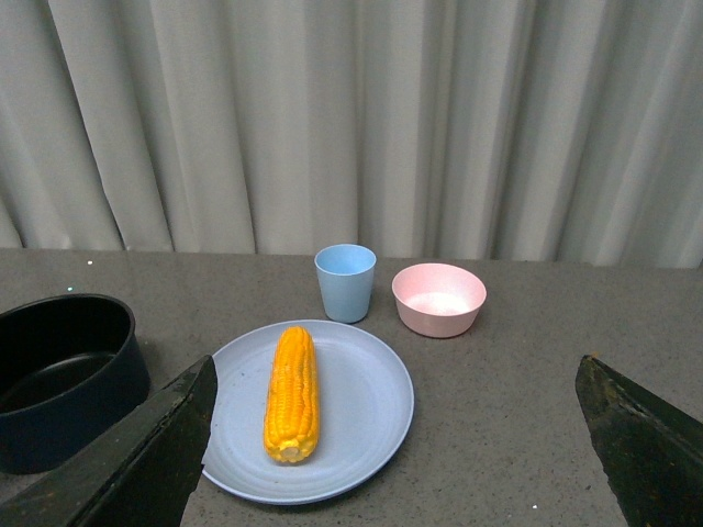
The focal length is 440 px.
How far is it, along the gripper's heading, from the fingertips to the yellow-orange corn?
=> Approximately 21.4 cm.
The yellow-orange corn: lateral and vertical shift needed to align the TCP?
=> 6.4 cm to the left; 23.1 cm down.
